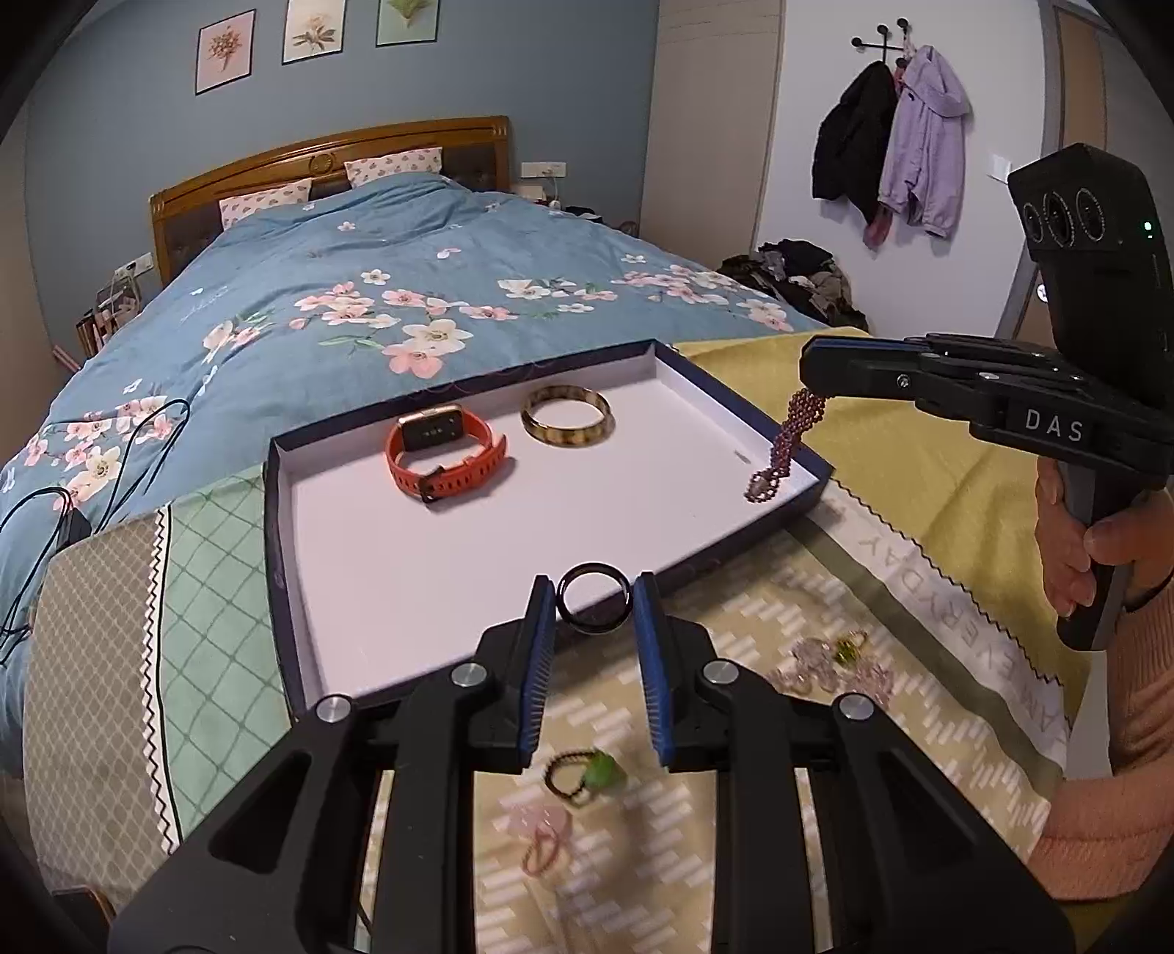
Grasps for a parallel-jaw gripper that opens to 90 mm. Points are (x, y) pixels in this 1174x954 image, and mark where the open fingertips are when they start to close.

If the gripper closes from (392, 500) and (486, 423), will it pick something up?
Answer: Yes

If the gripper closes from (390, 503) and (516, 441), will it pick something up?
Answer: Yes

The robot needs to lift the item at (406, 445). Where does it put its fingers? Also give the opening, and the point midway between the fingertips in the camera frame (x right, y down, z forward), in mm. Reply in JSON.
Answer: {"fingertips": [[377, 473], [518, 445]], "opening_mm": 90, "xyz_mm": [-88, -9, 265]}

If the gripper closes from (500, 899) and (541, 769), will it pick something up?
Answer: No

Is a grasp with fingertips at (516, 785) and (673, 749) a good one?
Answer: Yes

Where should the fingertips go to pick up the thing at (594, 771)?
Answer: [[566, 800], [625, 743]]

